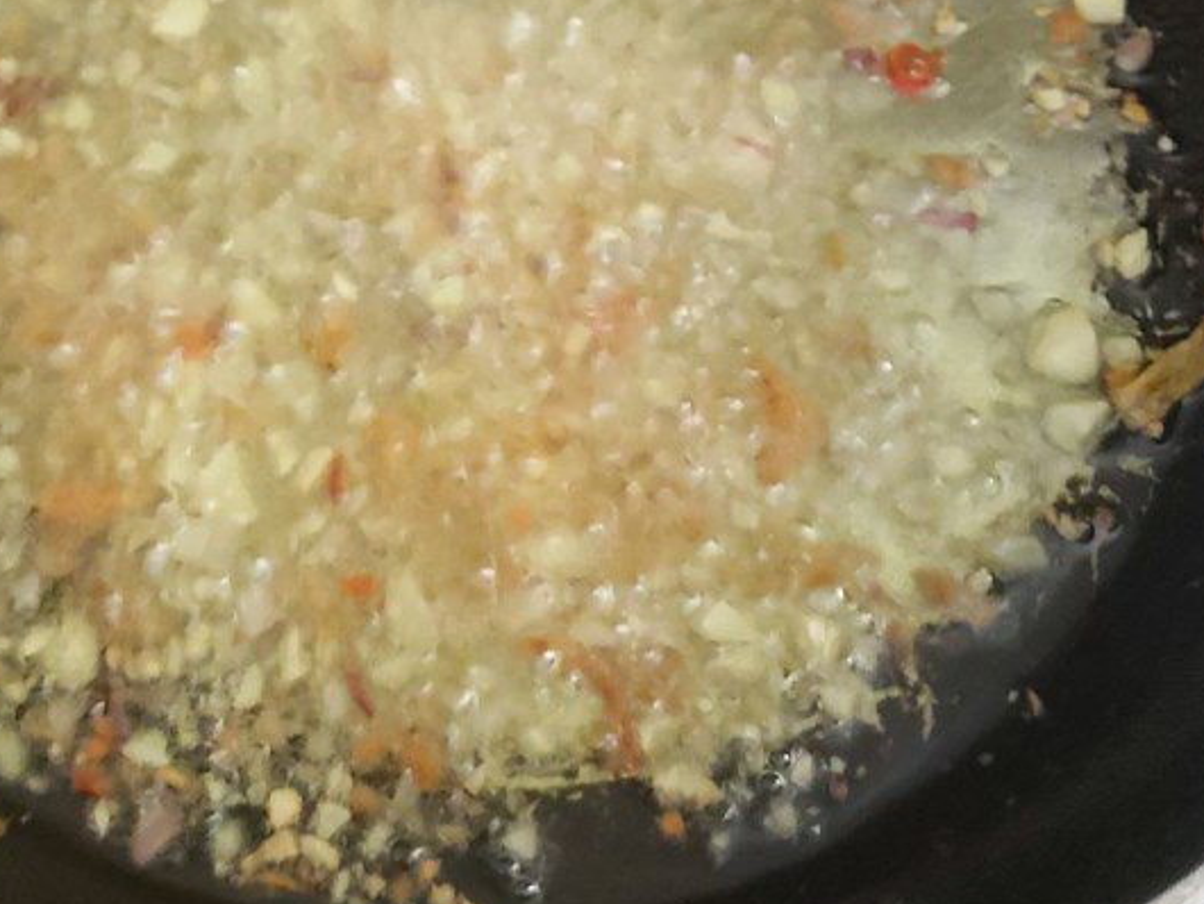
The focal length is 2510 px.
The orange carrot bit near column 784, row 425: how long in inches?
0.6 inches
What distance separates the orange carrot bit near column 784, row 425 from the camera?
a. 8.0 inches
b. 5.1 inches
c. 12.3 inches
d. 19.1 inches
c. 12.3 inches
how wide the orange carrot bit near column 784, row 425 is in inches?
0.3 inches
